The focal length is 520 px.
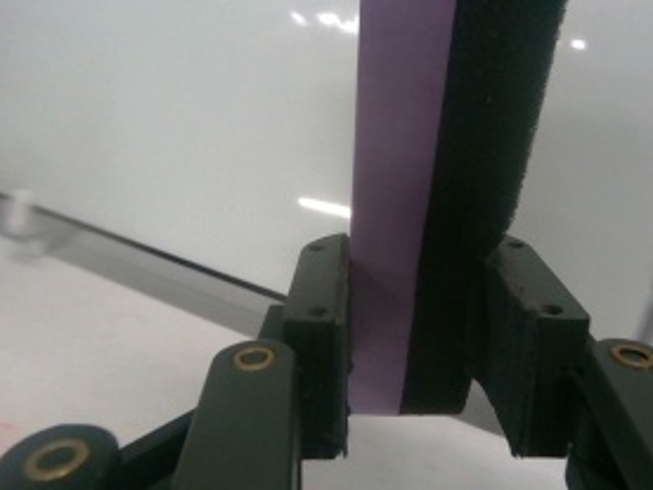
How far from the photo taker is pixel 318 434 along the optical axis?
0.078 metres

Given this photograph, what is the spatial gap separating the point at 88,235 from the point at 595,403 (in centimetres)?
27.8

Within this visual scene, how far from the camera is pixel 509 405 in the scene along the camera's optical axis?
0.260 feet

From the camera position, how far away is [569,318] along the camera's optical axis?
0.070 meters

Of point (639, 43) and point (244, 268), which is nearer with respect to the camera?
point (639, 43)

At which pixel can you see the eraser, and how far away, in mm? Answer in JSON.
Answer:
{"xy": [457, 140], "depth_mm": 79}

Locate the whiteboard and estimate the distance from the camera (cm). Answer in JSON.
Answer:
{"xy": [138, 105], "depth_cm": 23.5}

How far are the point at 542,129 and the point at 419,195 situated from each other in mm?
98

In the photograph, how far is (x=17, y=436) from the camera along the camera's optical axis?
0.207 metres

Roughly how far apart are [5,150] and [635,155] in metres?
0.289

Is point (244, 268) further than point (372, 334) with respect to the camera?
Yes

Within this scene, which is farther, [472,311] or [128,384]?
[128,384]

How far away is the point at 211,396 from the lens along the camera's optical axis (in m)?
0.064

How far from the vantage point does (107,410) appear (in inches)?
8.27

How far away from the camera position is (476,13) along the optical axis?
0.071 meters

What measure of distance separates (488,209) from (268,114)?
0.138m

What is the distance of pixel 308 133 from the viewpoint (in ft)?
0.646

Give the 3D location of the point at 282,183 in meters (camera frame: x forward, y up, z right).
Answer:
(0.203, 0.024, -0.017)

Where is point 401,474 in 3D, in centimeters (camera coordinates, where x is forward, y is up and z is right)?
(17.7, -8.0, 2.6)
